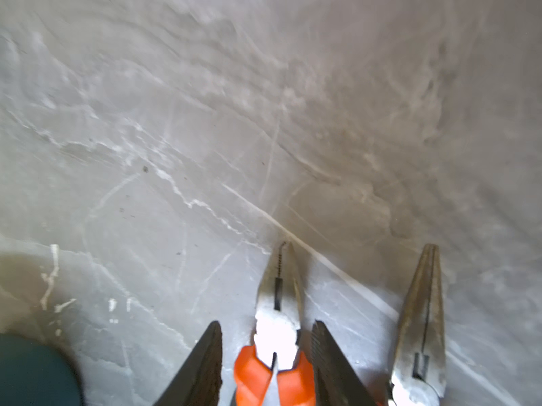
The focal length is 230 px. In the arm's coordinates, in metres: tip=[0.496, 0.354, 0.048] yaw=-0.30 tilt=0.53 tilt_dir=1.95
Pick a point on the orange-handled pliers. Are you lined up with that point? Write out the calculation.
Orange-handled pliers: pixel (278, 306)
Where the gripper would land: (275, 312)
Error right in the image ≈ 0.002 m
Error up in the image ≈ 0.003 m
Image right, in the arm's axes = (cos(yaw), sin(yaw)) = (cos(-0.30), sin(-0.30)) = (0.955, -0.296)
Image up, in the arm's axes = (-sin(yaw), cos(yaw)) = (0.296, 0.955)
Move = error right * image right + error up * image up = 0.002 * (0.955, -0.296) + 0.003 * (0.296, 0.955) = (0.003, 0.002) m
New position = tip + move = (0.496, 0.354) + (0.003, 0.002) = (0.499, 0.356) m
Length of the move = sqrt(0.003^2 + 0.002^2) = 0.004 m
Lined up (within 0.02 m)? 0.004 < 0.02, so yes
